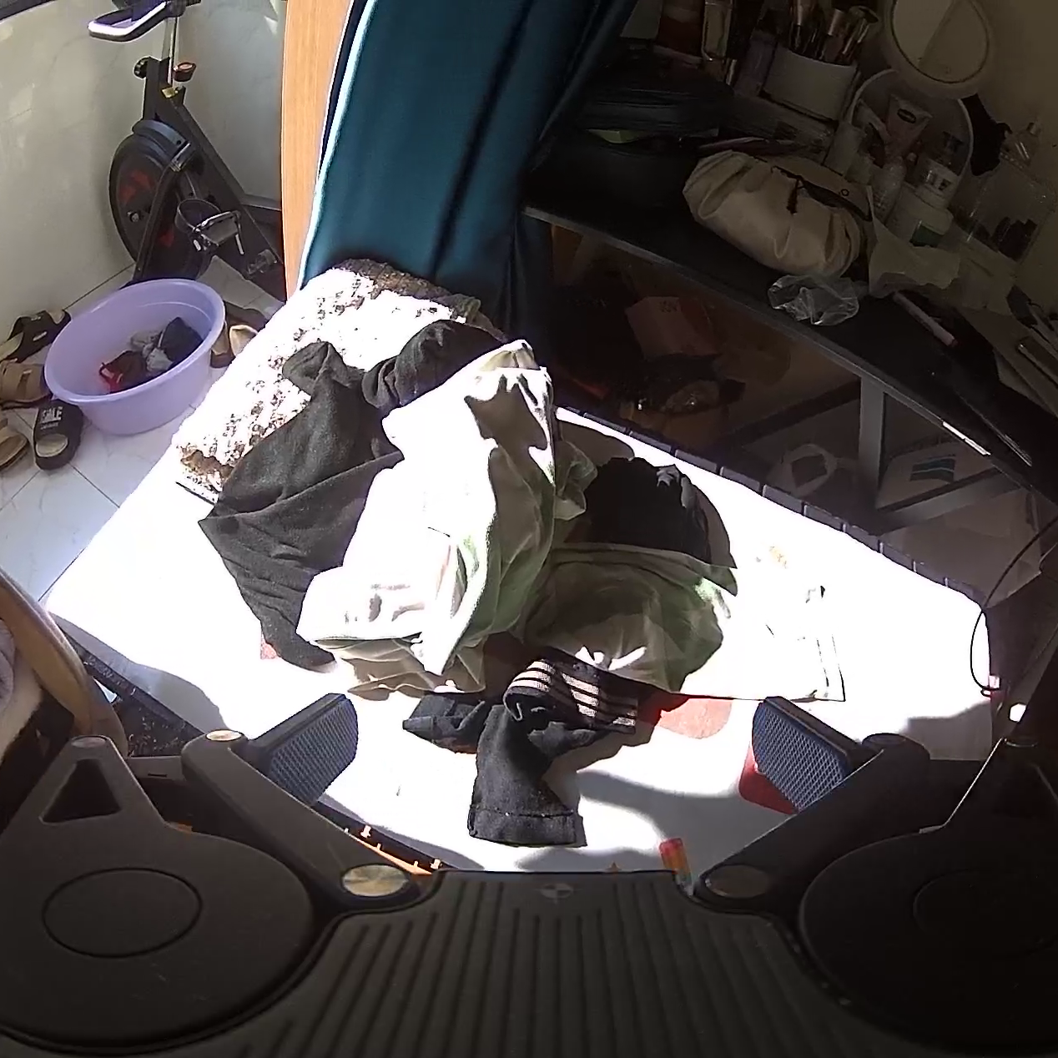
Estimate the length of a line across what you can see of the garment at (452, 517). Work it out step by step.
Actual size: about 30.1 cm
Opposite edges: (356, 687), (538, 367)
Apparent size = sqrt((538 - 356)^2 + (687 - 367)^2) = 368 px
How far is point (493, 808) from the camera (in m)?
0.44
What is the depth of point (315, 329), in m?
0.57
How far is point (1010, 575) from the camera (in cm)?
87.0
